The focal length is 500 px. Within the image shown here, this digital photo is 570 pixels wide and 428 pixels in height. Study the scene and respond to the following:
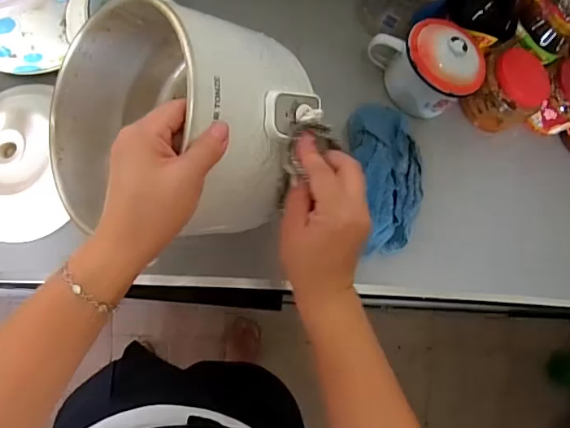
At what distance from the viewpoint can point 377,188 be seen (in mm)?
535

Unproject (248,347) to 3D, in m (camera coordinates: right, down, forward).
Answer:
(-0.093, 0.347, 1.274)

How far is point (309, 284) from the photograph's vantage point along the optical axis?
368mm

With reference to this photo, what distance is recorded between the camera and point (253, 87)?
0.36m

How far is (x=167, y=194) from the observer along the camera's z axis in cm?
28.7

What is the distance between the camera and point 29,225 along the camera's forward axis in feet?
1.64

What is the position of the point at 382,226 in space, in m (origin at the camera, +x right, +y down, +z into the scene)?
(0.106, 0.011, 0.543)

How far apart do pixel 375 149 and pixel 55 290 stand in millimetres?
377

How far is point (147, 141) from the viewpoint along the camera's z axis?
290 millimetres

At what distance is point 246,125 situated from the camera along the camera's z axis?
35.2 cm

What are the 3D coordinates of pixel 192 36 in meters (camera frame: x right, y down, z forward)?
(-0.058, -0.122, 0.321)

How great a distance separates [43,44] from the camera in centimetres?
45.4

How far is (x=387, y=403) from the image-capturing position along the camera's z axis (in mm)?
353

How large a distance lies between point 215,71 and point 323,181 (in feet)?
0.36
